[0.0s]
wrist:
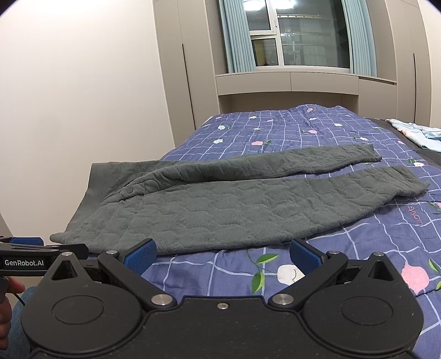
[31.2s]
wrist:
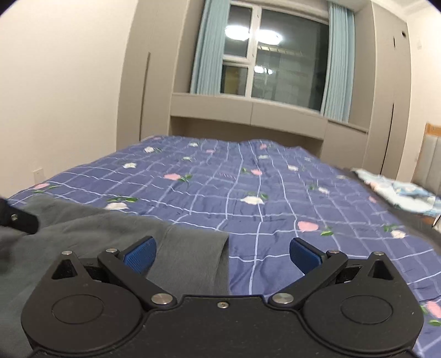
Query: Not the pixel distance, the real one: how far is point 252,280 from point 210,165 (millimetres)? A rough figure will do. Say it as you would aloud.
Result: five hundred twenty-two millimetres
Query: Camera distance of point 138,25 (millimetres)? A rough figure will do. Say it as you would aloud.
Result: one thousand three hundred forty-seven millimetres
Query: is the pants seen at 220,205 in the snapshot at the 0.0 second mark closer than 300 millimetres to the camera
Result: nope
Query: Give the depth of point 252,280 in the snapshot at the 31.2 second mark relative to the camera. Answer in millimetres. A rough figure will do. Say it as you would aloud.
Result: two hundred thirty-one millimetres
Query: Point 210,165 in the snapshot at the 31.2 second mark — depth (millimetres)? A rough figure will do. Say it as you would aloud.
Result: seven hundred eight millimetres
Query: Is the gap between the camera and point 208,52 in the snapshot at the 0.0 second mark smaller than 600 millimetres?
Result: nope
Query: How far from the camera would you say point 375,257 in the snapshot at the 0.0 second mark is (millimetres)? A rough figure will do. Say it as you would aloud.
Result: seventy-four millimetres
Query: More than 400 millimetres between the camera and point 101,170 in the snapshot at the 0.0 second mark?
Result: yep
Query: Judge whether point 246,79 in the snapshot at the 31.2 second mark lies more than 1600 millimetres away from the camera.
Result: yep
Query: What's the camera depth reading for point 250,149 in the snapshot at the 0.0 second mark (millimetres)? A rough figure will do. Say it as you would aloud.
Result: six hundred seventy-two millimetres
